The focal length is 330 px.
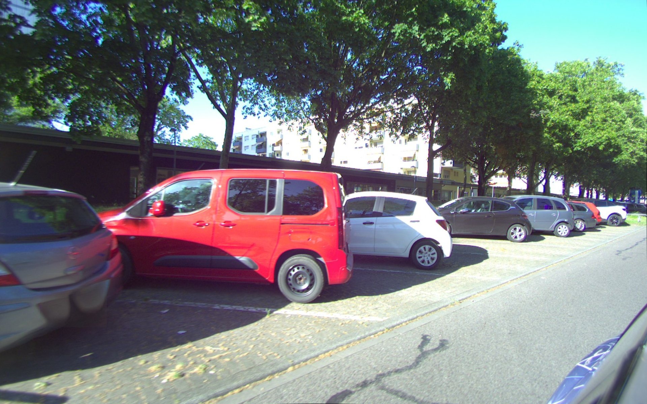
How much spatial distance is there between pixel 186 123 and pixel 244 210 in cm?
4339

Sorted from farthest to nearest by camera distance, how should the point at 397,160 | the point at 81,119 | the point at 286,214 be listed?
the point at 397,160, the point at 81,119, the point at 286,214

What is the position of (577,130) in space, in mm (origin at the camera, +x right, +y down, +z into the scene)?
(25328, -6388, 32842)

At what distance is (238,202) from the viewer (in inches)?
183

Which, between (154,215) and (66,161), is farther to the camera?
(66,161)

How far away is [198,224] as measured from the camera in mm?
4671

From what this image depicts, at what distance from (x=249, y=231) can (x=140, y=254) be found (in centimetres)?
165

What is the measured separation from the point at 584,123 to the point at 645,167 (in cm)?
4342

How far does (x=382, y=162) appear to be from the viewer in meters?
61.1

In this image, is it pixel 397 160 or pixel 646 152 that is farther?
pixel 397 160

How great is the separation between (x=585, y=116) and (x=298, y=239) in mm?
43401

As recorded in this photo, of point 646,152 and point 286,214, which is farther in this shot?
point 646,152

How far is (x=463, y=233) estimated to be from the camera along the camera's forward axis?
1247 centimetres

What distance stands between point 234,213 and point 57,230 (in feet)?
6.79

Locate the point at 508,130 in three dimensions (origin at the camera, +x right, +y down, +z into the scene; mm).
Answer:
(12057, -4157, 21274)

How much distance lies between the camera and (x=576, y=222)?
44.4 feet

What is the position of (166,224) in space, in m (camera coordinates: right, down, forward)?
(-2.15, 0.35, 4.71)

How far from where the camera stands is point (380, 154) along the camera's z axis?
6355 centimetres

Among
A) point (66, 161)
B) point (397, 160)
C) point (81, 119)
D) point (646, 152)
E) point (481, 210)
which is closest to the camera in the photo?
point (481, 210)

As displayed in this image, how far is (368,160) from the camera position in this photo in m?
63.1

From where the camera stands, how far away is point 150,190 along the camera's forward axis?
4.84 m

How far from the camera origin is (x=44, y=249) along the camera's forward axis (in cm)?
278

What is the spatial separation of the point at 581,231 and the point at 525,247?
8090 mm
